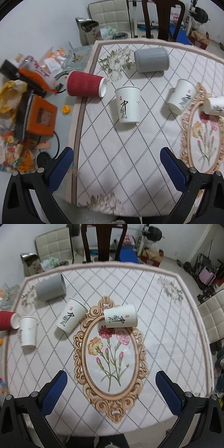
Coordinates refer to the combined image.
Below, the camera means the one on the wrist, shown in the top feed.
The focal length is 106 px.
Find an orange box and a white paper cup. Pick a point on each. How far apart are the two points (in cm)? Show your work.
Orange box: pixel (38, 116), depth ≈ 26.9 cm
White paper cup: pixel (128, 105), depth ≈ 25.6 cm
Offset in the image plane ≈ 27.5 cm
Depth offset = 26.9 - 25.6 = 1.3 cm
Straight-line distance = √(offset in the image plane² + depth offset²) = √(27.5² + 1.3²) = 27.5 cm
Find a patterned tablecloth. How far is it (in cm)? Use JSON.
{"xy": [132, 155], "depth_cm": 27.8}
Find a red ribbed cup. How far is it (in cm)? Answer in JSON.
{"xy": [85, 86], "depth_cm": 28.5}
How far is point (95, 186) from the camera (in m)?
0.266
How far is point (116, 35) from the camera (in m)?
0.841
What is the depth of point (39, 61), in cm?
32.7
